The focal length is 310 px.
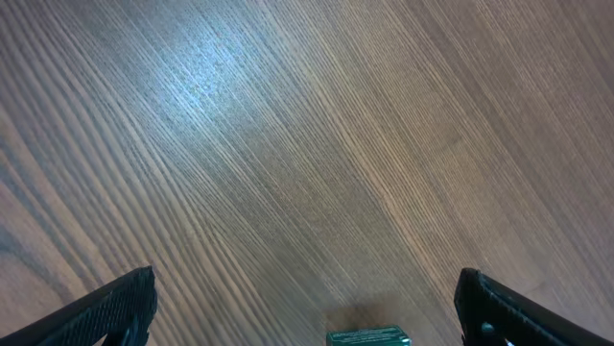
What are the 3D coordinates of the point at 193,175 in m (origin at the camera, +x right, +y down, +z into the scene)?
(-0.087, 0.001, 0.237)

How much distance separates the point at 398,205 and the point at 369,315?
3.82 inches

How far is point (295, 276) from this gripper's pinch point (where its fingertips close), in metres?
0.163

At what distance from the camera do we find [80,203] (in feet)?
0.723

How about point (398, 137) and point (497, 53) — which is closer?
point (398, 137)

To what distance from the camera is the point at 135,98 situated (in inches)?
9.05

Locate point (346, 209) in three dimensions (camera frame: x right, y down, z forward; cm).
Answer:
(3.2, 3.0, 26.2)

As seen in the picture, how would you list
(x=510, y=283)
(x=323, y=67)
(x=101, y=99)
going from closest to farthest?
(x=101, y=99)
(x=323, y=67)
(x=510, y=283)

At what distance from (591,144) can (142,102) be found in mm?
429

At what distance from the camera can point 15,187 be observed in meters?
0.212

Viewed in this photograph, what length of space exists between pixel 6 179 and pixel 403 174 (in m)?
0.297

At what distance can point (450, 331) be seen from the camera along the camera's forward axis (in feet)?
0.915

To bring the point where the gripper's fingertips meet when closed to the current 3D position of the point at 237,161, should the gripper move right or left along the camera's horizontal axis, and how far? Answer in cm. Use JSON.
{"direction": "left", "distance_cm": 5.4}

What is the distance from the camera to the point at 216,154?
0.790 feet

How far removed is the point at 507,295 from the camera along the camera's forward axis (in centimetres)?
7.4

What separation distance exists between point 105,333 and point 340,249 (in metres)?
0.202

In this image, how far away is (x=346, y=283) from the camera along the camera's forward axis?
10.22 inches

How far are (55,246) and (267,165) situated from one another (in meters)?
0.159

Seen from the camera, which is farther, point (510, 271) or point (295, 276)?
point (510, 271)

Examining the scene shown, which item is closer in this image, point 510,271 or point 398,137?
point 398,137

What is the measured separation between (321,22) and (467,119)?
160mm

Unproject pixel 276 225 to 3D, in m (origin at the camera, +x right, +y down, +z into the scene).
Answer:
(-0.025, 0.041, 0.249)

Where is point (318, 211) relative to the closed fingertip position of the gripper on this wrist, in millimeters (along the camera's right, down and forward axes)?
(9, -2, 161)

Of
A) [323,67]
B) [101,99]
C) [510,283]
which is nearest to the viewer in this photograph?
[101,99]

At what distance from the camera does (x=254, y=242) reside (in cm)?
24.5

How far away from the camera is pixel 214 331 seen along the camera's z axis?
9.31 inches

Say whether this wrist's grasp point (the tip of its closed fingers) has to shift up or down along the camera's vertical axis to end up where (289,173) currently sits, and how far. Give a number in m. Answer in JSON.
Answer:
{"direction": "up", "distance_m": 0.034}
